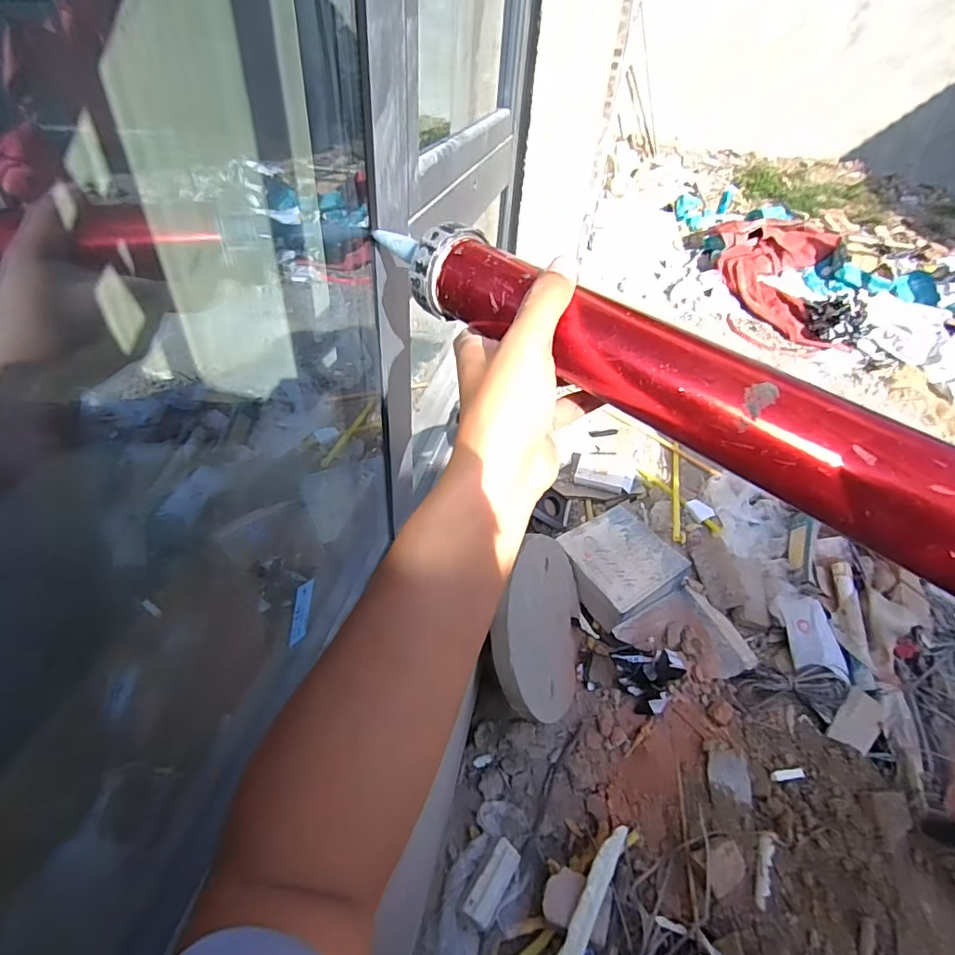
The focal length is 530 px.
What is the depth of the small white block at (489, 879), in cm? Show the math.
Endpoints: (513, 845), (473, 922)
Actual size ≈ 20.8 cm
Size in pixels = √((513 − 473)² + (922 − 845)²) = 87 px
Depth = focal length × actual size / size in pixels = 530 × 20.8 / 87 = 126.7 cm
